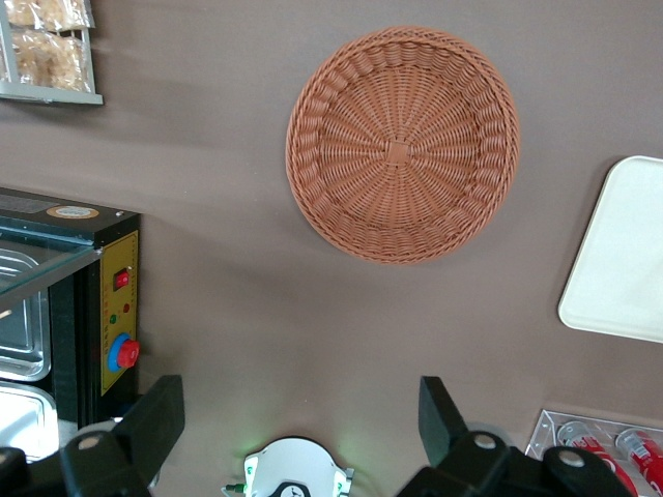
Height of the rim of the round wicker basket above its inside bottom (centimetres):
4.6 cm
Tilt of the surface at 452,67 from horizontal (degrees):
58 deg
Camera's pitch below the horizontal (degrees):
73 deg
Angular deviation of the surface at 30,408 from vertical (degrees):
88 deg
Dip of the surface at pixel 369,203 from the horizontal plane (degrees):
2 deg
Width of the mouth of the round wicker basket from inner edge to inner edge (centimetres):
27.4 cm
